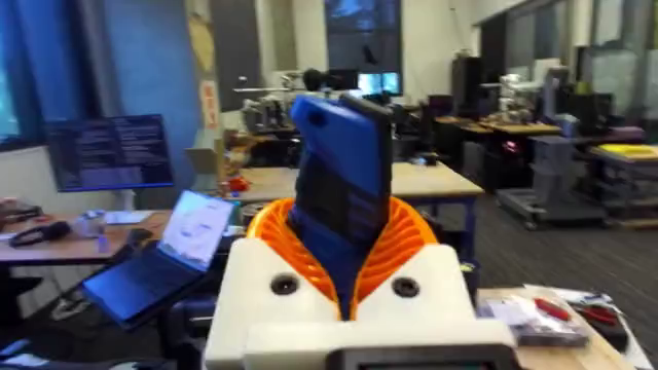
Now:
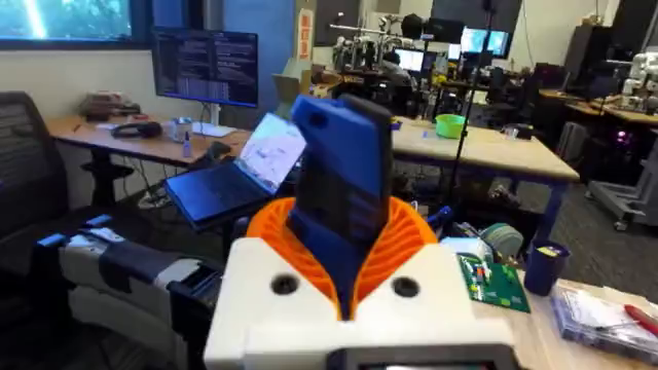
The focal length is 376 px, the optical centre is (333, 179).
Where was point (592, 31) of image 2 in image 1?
[466, 62]
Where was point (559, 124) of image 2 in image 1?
[459, 146]
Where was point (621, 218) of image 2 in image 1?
[530, 219]
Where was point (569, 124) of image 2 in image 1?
[467, 144]
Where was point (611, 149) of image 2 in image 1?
[505, 160]
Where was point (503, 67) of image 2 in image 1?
[401, 103]
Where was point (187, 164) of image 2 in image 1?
[105, 260]
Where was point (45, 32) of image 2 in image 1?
out of view
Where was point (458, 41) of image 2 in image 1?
[356, 87]
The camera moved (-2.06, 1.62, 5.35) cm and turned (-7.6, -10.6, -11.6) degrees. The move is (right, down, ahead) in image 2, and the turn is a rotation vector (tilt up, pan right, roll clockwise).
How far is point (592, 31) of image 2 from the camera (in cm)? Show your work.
In image 1: (466, 62)
Lens distortion: small
With the camera's turn undone = (466, 62) rotated by (7.6, 10.6, 11.6) degrees = (590, 32)
Disparity in x = 590 - 592 = -2 px, too small to triangulate
Estimated depth ≈ 576.9 cm
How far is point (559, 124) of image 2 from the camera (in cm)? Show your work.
In image 1: (459, 146)
Lens distortion: small
With the camera's turn undone = (459, 146) rotated by (7.6, 10.6, 11.6) degrees = (555, 126)
Disparity in x = 555 - 559 = -4 px, too small to triangulate
Estimated depth ≈ 548.9 cm
